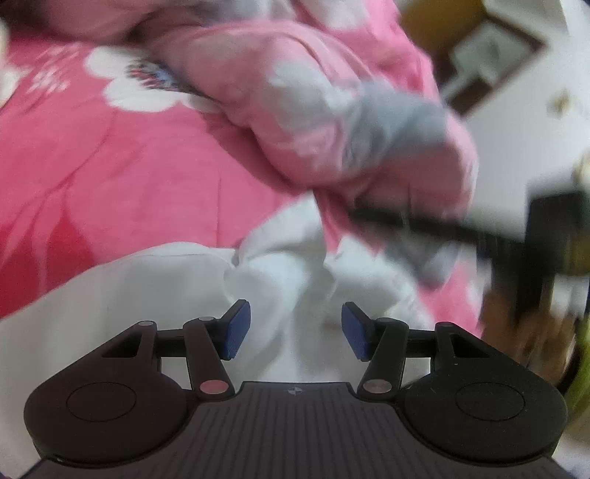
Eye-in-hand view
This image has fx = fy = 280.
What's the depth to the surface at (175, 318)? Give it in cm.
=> ~15.1 centimetres
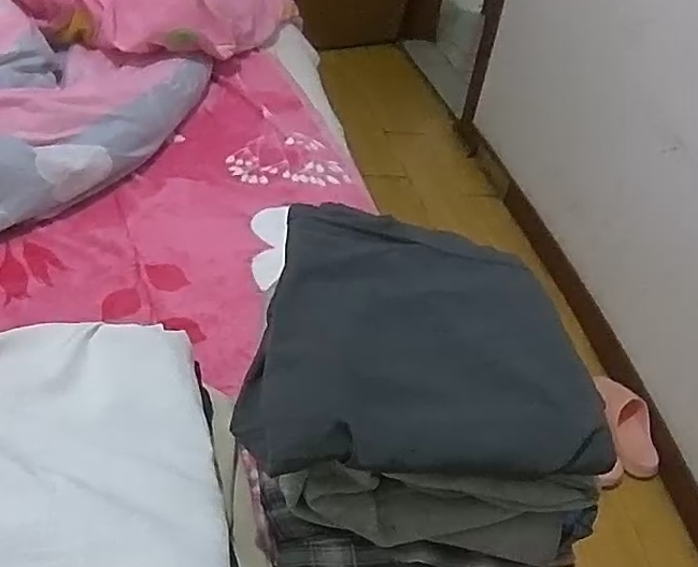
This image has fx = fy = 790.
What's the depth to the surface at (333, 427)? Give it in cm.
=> ~46.3 centimetres
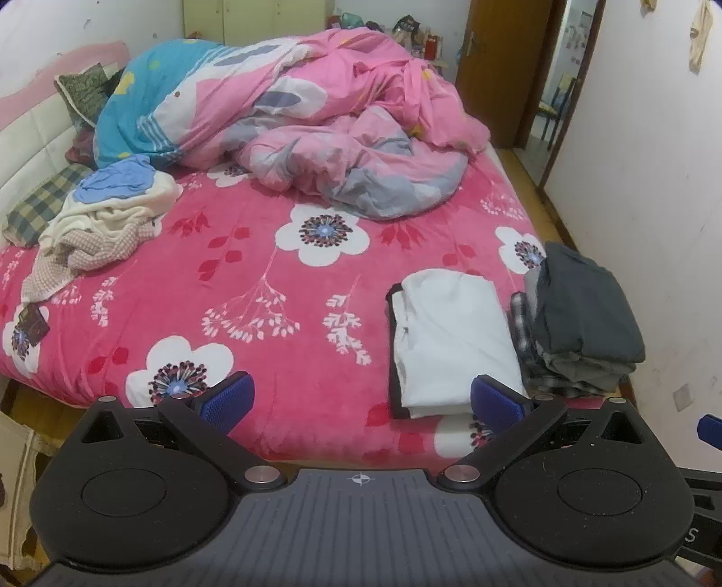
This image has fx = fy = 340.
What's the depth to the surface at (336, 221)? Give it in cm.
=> ~87.2 centimetres
